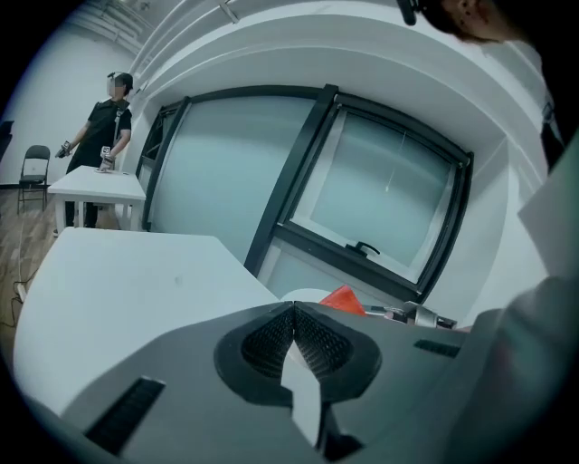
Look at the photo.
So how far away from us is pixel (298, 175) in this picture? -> 64.4 cm.
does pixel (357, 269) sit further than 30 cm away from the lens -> Yes.
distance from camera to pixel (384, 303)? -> 59.8 cm.
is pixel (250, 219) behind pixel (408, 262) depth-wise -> Yes.
